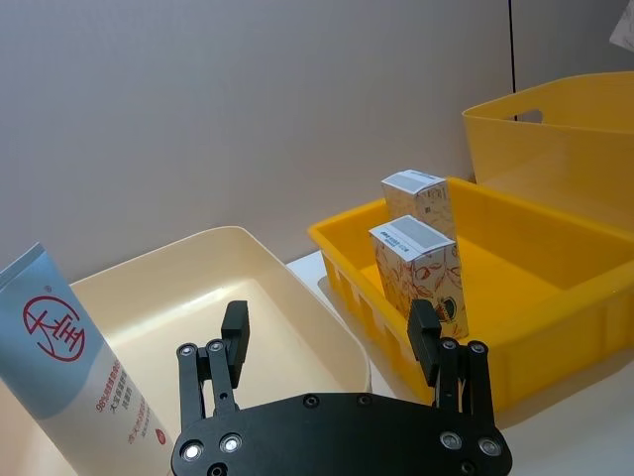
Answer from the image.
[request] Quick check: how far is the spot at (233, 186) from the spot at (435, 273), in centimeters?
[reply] Going straight from the spot at (233, 186) to the spot at (435, 273) covers 28.1 centimeters.
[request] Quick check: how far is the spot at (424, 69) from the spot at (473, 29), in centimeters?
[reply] Going straight from the spot at (424, 69) to the spot at (473, 29) covers 8.8 centimeters.
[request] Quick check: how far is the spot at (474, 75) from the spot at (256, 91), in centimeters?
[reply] Going straight from the spot at (474, 75) to the spot at (256, 91) covers 30.4 centimeters.
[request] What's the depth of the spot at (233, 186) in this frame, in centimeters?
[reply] The spot at (233, 186) sits 45.6 centimeters from the camera.
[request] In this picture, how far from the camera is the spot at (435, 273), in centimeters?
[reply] The distance between the lens and the spot at (435, 273) is 25.1 centimeters.
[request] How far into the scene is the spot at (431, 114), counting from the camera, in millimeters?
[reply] The distance from the camera to the spot at (431, 114) is 524 millimeters.
